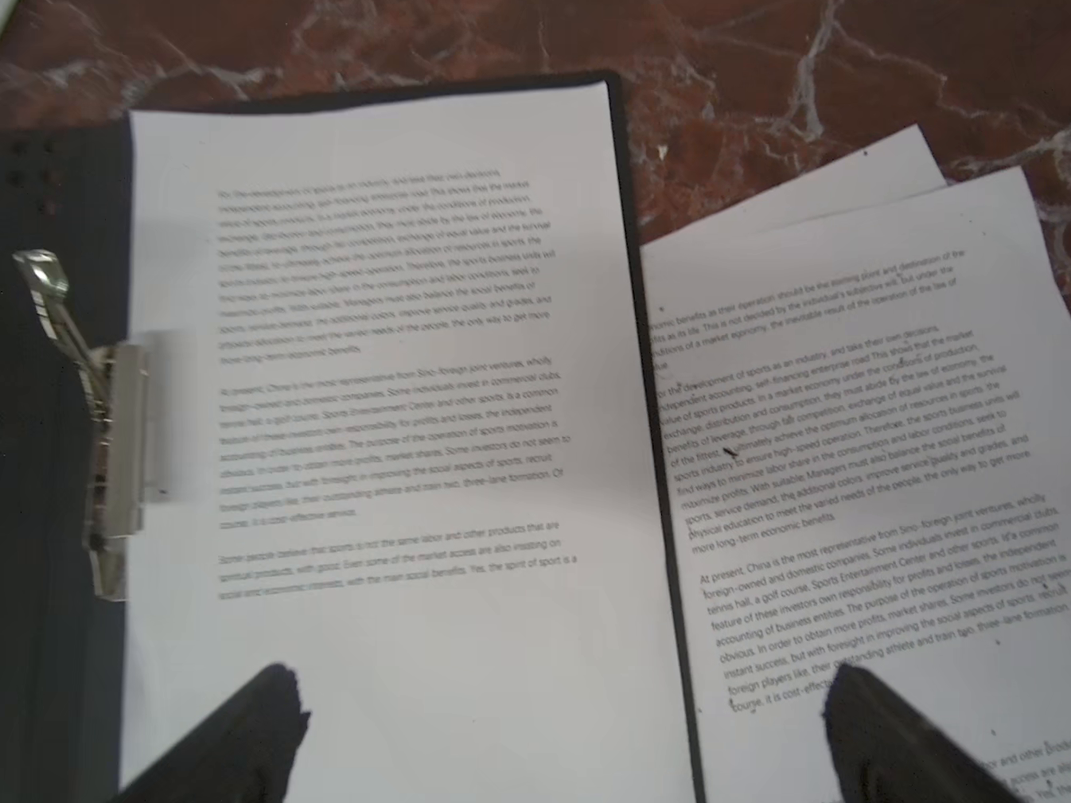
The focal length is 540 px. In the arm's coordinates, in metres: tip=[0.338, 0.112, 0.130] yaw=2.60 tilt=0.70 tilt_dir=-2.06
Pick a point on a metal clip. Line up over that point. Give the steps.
Metal clip: pixel (113, 368)
Going straight down, the gripper lands at: (564, 594)
Offset right in the image ≈ -0.175 m
Offset up in the image ≈ 0.081 m
Image right, in the arm's axes = (cos(yaw), sin(yaw)) = (cos(2.60), sin(2.60)) = (-0.857, 0.516)
Image up, in the arm's axes = (-sin(yaw), cos(yaw)) = (-0.516, -0.857)
Move = offset right × image right + offset up × image up = -0.175 × (-0.857, 0.516) + 0.081 × (-0.516, -0.857) = (0.108, -0.160) m
Target = tip + move = (0.338, 0.112) + (0.108, -0.160) = (0.446, -0.048) m
Distance to move = √(0.108² + (-0.160)²) = 0.193 m
Lined up before moving (within 0.02 m)? 0.193 ≥ 0.02, so no
